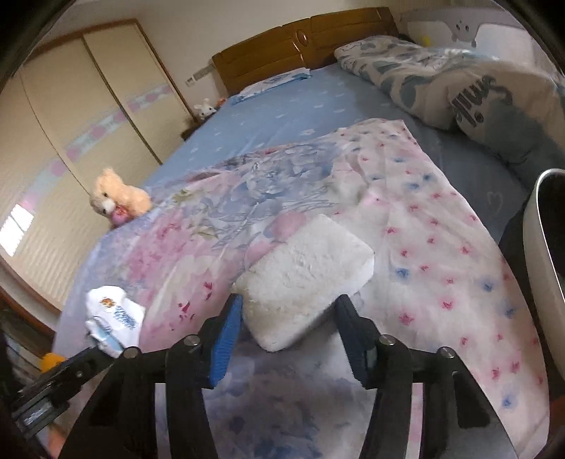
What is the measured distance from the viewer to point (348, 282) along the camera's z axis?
0.114 m

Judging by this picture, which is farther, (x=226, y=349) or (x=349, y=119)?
(x=349, y=119)

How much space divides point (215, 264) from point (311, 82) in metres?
1.404

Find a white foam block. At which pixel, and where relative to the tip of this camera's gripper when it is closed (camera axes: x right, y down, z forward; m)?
(307, 279), offset (0.010, -0.016, -0.010)

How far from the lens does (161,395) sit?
4.59 inches

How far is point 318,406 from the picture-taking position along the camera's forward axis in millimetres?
91

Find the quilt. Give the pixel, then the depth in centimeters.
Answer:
(441, 247), 12.1 centimeters

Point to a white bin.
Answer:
(546,254)

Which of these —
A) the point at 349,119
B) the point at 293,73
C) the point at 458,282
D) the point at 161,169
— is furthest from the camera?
the point at 293,73

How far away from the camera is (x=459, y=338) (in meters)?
0.082

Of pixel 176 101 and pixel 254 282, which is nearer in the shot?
pixel 254 282

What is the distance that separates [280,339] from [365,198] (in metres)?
0.133

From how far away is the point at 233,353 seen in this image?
0.131 m

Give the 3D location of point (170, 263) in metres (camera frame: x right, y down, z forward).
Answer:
(-0.140, 0.026, 0.232)

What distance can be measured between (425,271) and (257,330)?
107 mm

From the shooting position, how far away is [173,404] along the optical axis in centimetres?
4.2

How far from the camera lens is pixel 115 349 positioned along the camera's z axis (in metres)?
0.103

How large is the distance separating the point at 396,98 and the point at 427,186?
19.01 inches

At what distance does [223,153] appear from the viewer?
2.250 ft

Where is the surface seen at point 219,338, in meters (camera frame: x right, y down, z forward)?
(-0.028, 0.039, 0.079)
